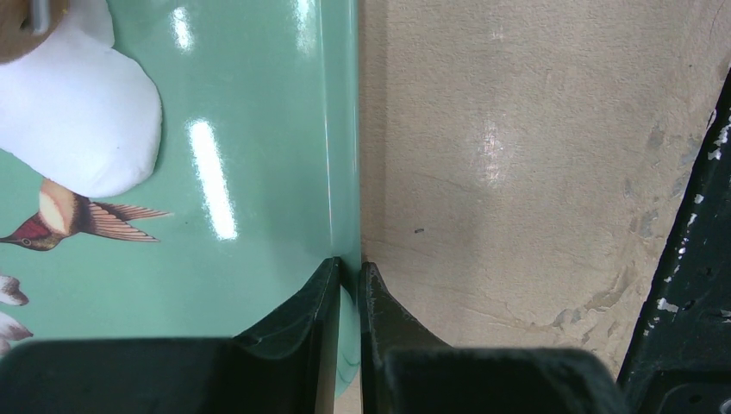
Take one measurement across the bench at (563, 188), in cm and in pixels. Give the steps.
True size ~ 12.8 cm
Opposite edges: (361, 188), (684, 188)
Size in the image = 684 - 361 = 323 px
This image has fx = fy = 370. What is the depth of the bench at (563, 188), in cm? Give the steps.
Depth = focal length * true size / size in the image = 370 * 12.8 / 323 = 14.7 cm
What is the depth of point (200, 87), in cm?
12.2
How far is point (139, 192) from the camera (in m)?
0.136
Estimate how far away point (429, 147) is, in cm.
13.7
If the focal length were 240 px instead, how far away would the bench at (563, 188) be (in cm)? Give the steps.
Depth = focal length * true size / size in the image = 240 * 12.8 / 323 = 9.5 cm
